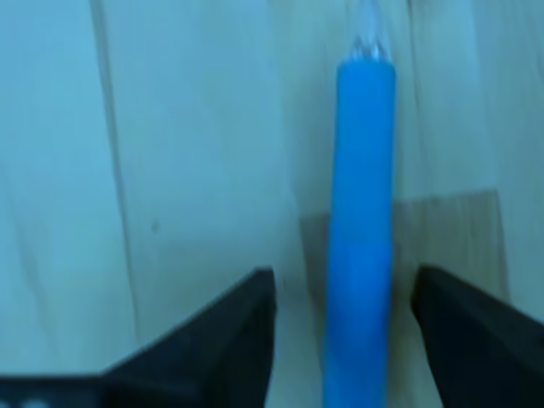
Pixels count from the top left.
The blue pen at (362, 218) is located 2.7 centimetres from the end effector's fingertips.
